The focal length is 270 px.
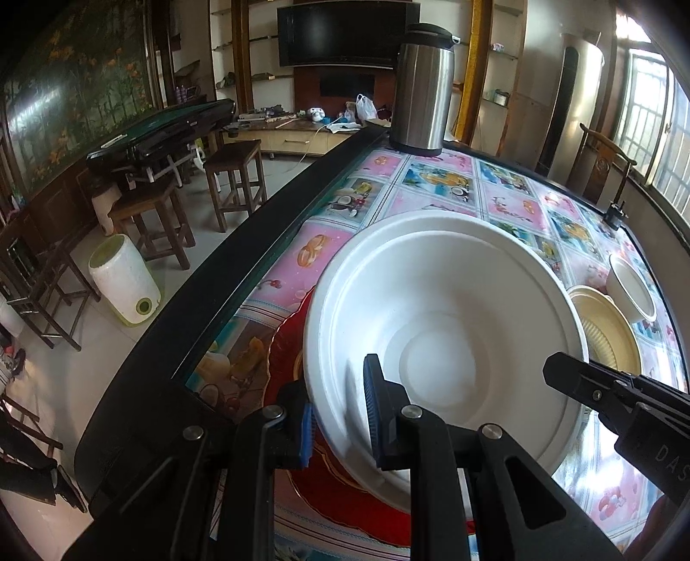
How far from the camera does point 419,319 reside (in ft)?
0.510

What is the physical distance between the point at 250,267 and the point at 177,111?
1.949 meters

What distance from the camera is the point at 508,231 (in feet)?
1.087

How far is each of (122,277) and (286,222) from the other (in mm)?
1081

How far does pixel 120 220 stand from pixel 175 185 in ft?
1.207

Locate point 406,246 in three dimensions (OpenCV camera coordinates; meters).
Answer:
(0.035, -0.025, 0.141)

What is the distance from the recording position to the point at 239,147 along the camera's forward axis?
52.47 inches

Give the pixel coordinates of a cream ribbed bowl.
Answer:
(608, 332)

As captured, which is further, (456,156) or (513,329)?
(456,156)

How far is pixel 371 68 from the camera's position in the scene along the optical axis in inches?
66.04

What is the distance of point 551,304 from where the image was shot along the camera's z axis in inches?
4.73

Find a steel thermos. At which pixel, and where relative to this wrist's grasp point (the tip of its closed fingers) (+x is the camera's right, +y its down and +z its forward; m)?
(423,86), offset (0.162, -0.448, 0.270)

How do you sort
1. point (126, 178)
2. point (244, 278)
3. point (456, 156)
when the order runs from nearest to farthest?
point (244, 278), point (456, 156), point (126, 178)

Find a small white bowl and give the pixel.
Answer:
[630, 289]

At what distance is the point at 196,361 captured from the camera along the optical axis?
0.193 metres

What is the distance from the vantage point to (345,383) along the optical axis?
0.350 feet

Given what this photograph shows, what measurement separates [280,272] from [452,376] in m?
0.184

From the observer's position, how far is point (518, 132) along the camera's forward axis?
1601 millimetres

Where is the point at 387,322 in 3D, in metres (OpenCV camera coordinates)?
(0.026, 0.017, 0.149)

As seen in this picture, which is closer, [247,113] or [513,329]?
[513,329]

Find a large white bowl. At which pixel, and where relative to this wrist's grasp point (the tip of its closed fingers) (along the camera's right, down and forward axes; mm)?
[440,345], offset (59, -2, 21)

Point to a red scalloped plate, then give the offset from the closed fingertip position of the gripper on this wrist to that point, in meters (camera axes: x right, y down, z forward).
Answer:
[285,345], offset (-0.036, -0.002, 0.031)
